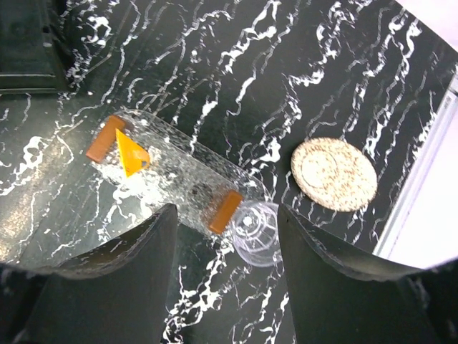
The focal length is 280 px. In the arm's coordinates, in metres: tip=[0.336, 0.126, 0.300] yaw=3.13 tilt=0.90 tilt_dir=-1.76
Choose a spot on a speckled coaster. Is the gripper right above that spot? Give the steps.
Speckled coaster: pixel (333, 172)
Spot straight below the gripper: (193, 192)
Offset right in the picture ≈ 0.243 m
Offset up in the picture ≈ 0.027 m
Picture right, in the arm's axes = (cos(yaw), sin(yaw)) = (cos(3.13), sin(3.13)) = (-1.000, 0.012)
Picture up, in the arm's axes = (-sin(yaw), cos(yaw)) = (-0.012, -1.000)
Move = offset right · picture right + offset up · picture up = 0.243 · (-1.000, 0.012) + 0.027 · (-0.012, -1.000) = (-0.243, -0.024) m
New position = tip + move = (0.336, 0.126) + (-0.243, -0.024) = (0.093, 0.102) m
Distance to move = √((-0.243)² + (-0.024)²) = 0.244 m
Lined up (within 0.02 m)? 0.244 ≥ 0.02, so no
